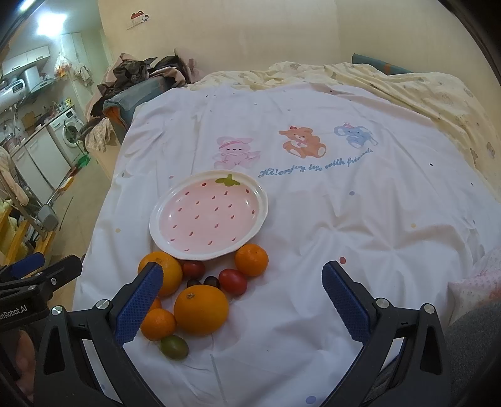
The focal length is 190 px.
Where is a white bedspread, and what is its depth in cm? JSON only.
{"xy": [344, 219], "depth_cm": 27.4}
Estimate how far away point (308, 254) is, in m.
0.247
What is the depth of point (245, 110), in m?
0.600
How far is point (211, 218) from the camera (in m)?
0.323
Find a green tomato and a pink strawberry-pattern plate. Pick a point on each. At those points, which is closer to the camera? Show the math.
Green tomato: pixel (174, 347), depth ~ 16.1 cm
Pink strawberry-pattern plate: pixel (163, 203), depth ~ 33.4 cm
Compare the depths: 16.1 < 33.4
Closer: green tomato
